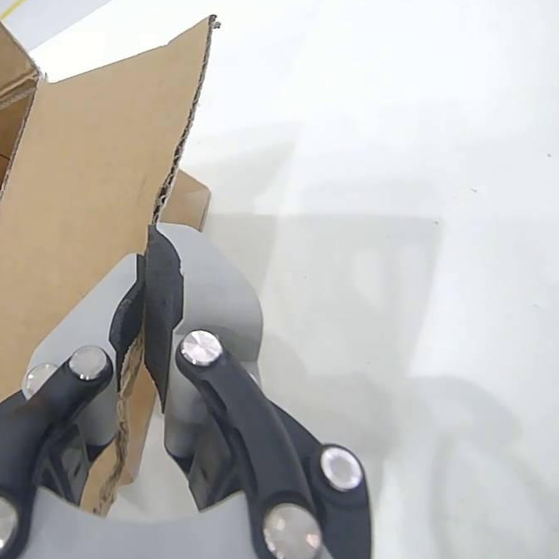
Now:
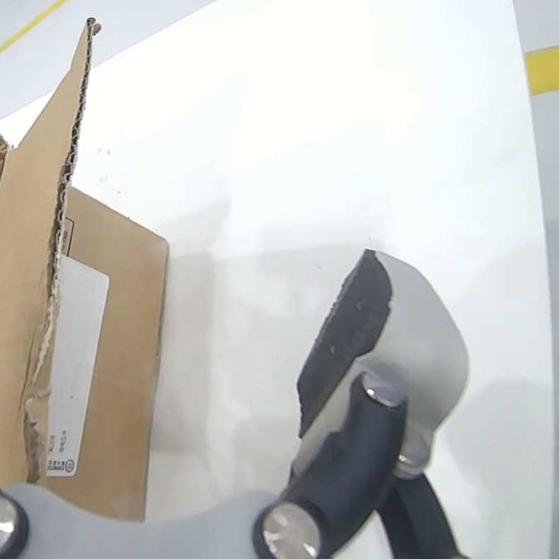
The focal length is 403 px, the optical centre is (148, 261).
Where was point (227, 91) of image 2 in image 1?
out of view
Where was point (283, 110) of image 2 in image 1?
out of view
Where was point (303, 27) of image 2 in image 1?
out of view
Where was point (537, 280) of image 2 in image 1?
out of view
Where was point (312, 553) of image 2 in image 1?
on the gripper
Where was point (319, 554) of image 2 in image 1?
on the gripper
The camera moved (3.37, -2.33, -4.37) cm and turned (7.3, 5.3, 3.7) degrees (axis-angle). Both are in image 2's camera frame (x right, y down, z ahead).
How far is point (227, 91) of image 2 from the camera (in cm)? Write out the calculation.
Same point in image 1: out of view, so can't triangulate
Estimated depth ≈ 36.0 cm
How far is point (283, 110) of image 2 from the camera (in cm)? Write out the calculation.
Same point in image 1: out of view, so can't triangulate
Estimated depth ≈ 31.1 cm
